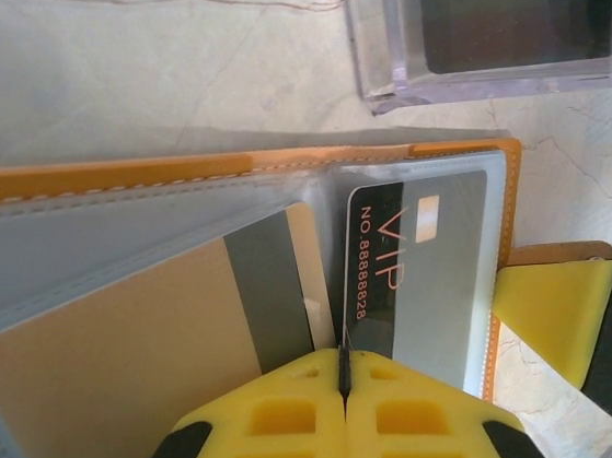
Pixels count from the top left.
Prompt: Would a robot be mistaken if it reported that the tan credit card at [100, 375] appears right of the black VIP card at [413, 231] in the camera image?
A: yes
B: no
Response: A

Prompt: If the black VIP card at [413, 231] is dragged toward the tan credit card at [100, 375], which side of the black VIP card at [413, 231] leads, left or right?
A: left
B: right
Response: A

